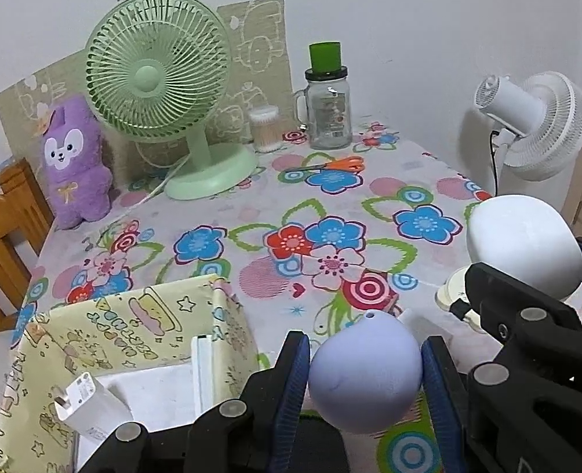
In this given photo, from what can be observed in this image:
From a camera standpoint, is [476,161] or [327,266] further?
[476,161]

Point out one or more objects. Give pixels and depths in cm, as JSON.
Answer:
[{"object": "cotton swab jar", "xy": [264, 128], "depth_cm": 63.2}, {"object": "black disc", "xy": [315, 463], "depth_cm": 20.8}, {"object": "floral tablecloth", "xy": [301, 217], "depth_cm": 46.9}, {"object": "purple plush toy", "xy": [72, 162], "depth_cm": 52.6}, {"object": "yellow cartoon-printed box", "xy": [127, 327], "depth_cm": 26.9}, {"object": "green desk fan", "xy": [159, 77], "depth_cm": 40.2}]

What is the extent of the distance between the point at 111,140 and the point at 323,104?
411 millimetres

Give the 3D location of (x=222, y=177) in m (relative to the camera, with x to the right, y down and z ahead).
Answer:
(-0.112, -0.095, 0.567)

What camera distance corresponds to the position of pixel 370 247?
39.7 cm

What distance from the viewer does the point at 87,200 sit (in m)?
0.553

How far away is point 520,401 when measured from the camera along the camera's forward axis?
0.049 meters

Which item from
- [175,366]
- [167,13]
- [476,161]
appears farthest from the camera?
[476,161]

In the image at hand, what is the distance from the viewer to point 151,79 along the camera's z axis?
1.311ft

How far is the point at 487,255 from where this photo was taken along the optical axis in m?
0.119

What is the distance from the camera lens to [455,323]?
29.5cm

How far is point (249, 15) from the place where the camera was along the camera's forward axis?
0.573 meters

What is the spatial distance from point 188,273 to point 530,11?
3.366ft

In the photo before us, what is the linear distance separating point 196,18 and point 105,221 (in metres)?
0.368

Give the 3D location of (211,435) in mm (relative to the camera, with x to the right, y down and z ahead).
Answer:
(-20, 44, 70)

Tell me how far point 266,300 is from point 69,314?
197 mm

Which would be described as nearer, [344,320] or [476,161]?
[344,320]

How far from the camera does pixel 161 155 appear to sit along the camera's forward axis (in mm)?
673
